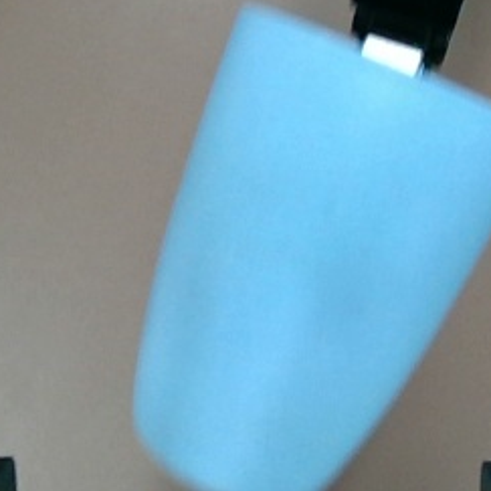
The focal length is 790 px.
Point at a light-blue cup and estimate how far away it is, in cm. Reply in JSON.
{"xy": [346, 190], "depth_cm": 23.5}
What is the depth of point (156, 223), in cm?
55.1
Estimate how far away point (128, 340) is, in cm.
51.9
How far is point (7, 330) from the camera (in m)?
0.50
